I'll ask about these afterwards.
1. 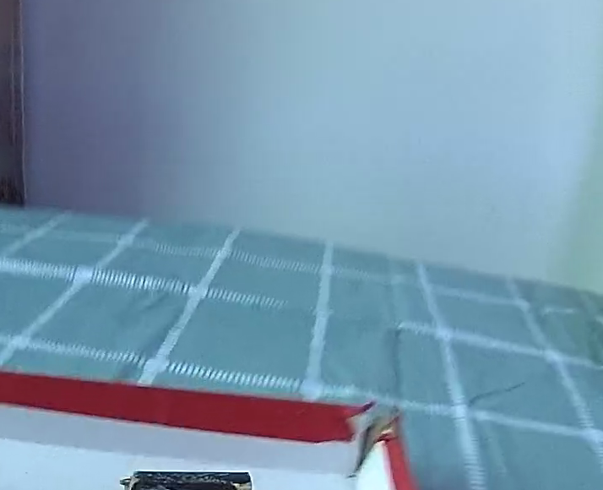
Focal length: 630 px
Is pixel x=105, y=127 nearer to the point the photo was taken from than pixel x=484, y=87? nope
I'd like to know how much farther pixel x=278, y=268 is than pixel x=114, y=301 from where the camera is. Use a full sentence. Along the optical axis, pixel x=278, y=268 is offset behind pixel x=114, y=301 by 11.0 cm.
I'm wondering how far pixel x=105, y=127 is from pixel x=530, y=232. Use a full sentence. In the real scene, pixel x=530, y=232 and pixel x=105, y=127 are separated by 83.0 cm, point to point.
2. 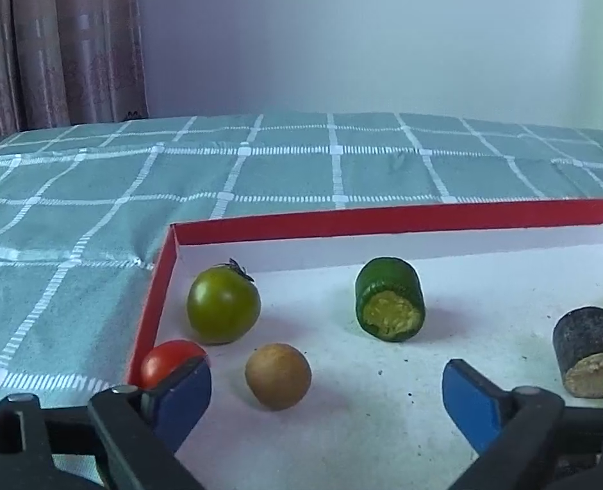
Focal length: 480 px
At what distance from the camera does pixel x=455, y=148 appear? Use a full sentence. The z-distance from the camera to pixel x=455, y=148 is 49.6 cm.
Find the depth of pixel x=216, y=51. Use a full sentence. From the look of it, pixel x=216, y=51 is 116.2 cm from the camera.
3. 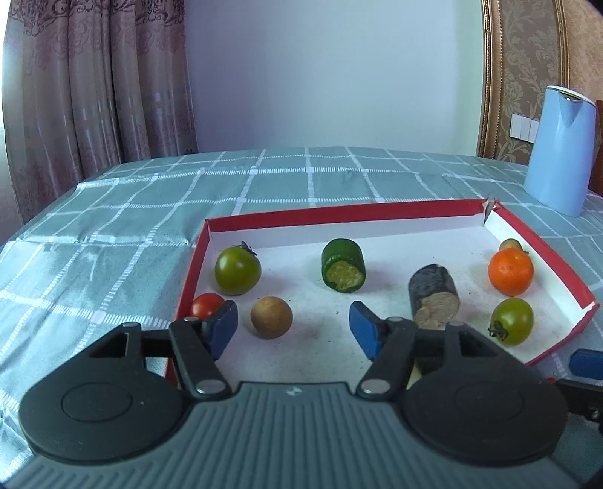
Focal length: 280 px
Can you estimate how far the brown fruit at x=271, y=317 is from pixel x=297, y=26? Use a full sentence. Pixel x=297, y=26 and the brown fruit at x=271, y=317 sit about 112.2 cm from each other.
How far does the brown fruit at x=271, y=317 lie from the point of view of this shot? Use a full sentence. Measured from the camera, the brown fruit at x=271, y=317 is 16.3 cm away.
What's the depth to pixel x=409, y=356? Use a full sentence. Seen from the camera, pixel x=409, y=356 lies at a depth of 7.3 cm.
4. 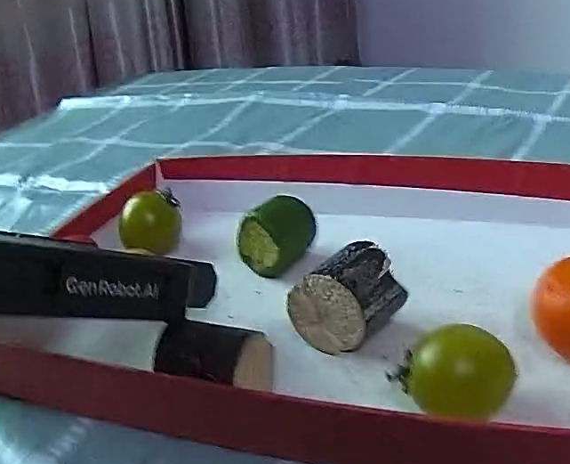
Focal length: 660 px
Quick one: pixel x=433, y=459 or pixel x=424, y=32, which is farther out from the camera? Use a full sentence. Given pixel x=424, y=32 and pixel x=433, y=459, the farther one from the lens is pixel x=424, y=32.
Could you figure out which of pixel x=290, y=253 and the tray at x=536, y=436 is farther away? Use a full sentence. Given pixel x=290, y=253 and the tray at x=536, y=436, the farther one from the lens is pixel x=290, y=253.
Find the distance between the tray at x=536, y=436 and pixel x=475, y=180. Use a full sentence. The 3D distance between the tray at x=536, y=436 and pixel x=475, y=180 comes to 19.9 cm.
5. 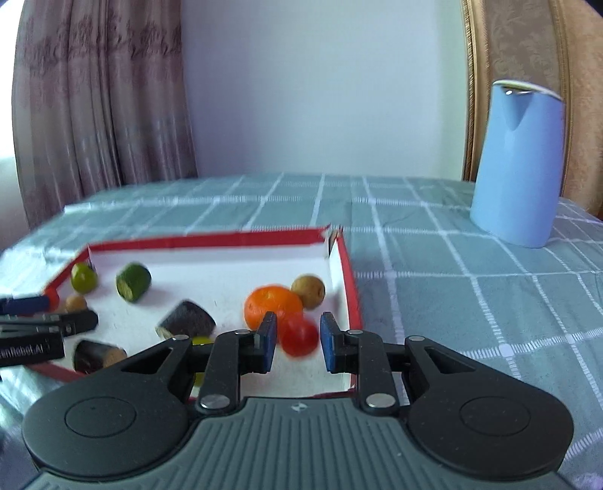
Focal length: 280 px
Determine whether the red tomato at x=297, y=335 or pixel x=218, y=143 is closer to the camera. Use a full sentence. Comparing the red tomato at x=297, y=335 and pixel x=218, y=143, the smaller distance from the camera belongs to the red tomato at x=297, y=335.
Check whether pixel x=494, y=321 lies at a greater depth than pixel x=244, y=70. nope
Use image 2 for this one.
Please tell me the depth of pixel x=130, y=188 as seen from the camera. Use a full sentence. Relative to the camera, pixel x=130, y=188 sits at a depth of 40.0 cm.
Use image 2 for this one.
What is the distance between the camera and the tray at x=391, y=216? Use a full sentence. The image puts the tray at x=391, y=216 at a depth of 27.9 cm.
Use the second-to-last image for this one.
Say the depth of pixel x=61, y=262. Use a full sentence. In camera coordinates, pixel x=61, y=262 has a depth of 18.0 cm.
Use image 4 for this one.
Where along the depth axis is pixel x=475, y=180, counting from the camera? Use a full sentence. Along the camera's viewing axis, pixel x=475, y=180 is 33.8 cm out.
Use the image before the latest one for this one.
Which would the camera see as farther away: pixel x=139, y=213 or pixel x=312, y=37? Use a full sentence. When pixel x=139, y=213 and pixel x=312, y=37 are compared by camera distance, the farther is pixel x=312, y=37.
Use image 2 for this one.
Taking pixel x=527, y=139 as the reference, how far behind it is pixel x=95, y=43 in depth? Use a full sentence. Relative to the camera, pixel x=95, y=43 is deeper than pixel x=527, y=139 by 54.6 cm.
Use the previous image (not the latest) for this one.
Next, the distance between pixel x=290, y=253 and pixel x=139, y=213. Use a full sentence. Pixel x=290, y=253 and pixel x=139, y=213 are 9.4 cm apart.
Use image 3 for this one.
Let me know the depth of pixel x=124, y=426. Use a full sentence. The image puts pixel x=124, y=426 at a depth of 4.1 cm.
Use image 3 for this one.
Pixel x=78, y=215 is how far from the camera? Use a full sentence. The distance between the camera and pixel x=78, y=215 comes out to 34.9 cm.
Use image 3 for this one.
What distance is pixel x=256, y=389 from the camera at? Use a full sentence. The image puts pixel x=256, y=389 at a depth of 6.0 cm.
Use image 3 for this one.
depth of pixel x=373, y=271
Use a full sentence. From where the picture was taken, pixel x=373, y=271 is about 22.8 cm away.
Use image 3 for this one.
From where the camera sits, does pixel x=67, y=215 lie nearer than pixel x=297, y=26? yep
